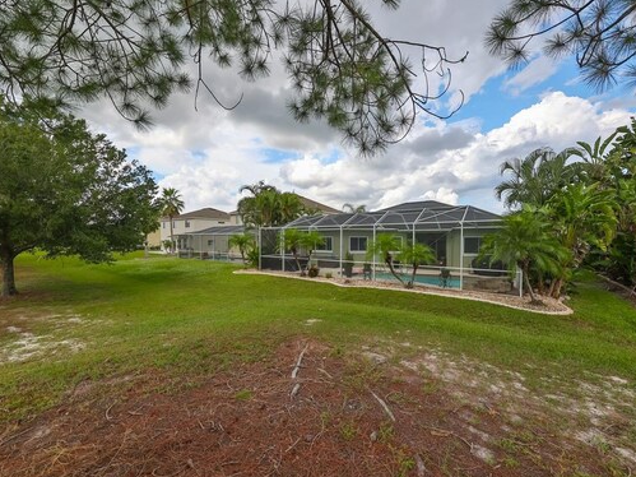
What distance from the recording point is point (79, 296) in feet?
38.6

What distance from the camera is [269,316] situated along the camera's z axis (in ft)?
21.6

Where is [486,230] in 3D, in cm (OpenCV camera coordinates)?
(622, -29, 1150)

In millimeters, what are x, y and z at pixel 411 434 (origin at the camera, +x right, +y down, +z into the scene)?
(655, 1365, 2178)

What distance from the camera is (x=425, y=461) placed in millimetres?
1901

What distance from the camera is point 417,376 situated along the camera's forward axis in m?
3.41

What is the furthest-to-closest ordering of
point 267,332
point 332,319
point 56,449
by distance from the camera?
point 332,319 > point 267,332 > point 56,449

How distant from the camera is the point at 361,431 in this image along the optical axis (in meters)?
2.17

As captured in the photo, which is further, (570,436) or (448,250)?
(448,250)

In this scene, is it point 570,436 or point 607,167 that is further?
point 607,167

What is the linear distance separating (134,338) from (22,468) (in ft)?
12.8

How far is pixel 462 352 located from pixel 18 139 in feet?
42.4

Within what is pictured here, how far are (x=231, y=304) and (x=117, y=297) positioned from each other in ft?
15.7

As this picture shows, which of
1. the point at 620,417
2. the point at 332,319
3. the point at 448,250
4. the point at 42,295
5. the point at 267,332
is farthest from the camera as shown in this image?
the point at 448,250

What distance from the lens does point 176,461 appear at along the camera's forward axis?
188 centimetres

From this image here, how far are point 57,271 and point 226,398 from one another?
23.8 meters

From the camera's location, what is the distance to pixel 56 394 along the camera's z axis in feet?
9.94

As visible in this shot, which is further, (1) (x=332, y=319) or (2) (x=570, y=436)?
(1) (x=332, y=319)

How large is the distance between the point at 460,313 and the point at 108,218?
13.1m

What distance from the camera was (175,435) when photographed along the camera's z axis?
2131mm

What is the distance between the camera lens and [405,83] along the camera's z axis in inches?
132

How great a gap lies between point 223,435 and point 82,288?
14400mm

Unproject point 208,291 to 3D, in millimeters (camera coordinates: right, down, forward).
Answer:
(-3960, 1958, 12083)
